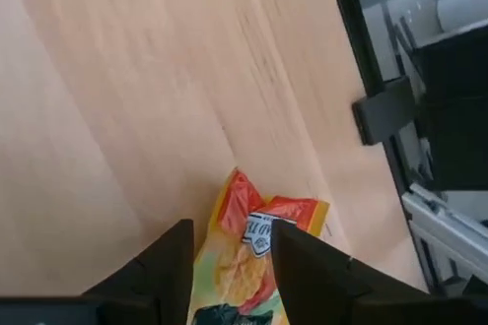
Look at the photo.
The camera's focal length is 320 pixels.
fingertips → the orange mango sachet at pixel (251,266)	15 millimeters
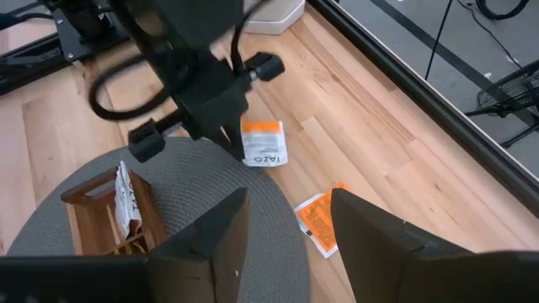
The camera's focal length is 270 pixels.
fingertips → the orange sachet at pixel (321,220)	226 millimeters
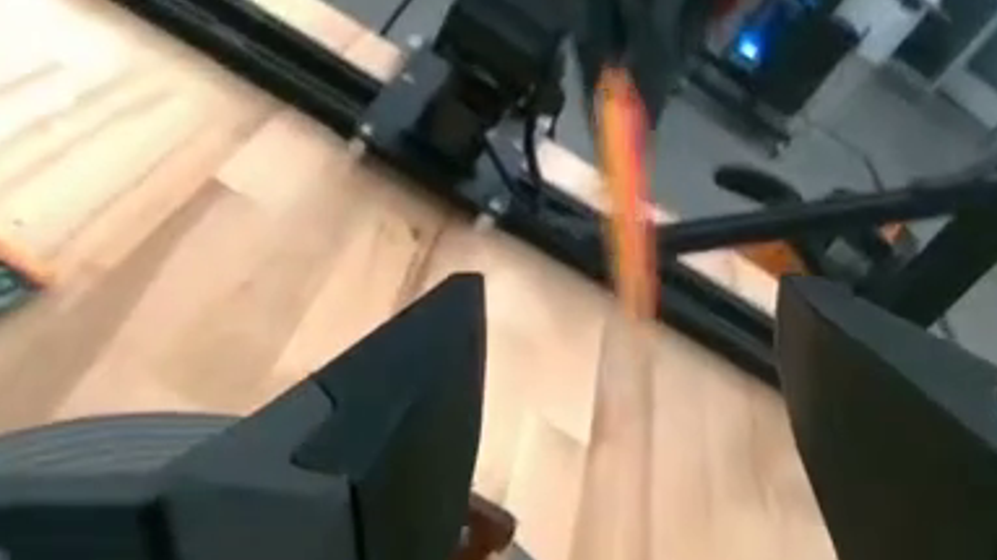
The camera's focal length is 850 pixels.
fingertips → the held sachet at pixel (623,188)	115 millimeters
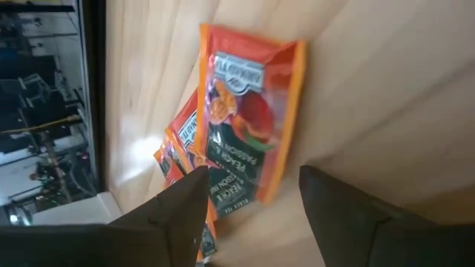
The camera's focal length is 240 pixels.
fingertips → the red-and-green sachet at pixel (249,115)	28 millimeters
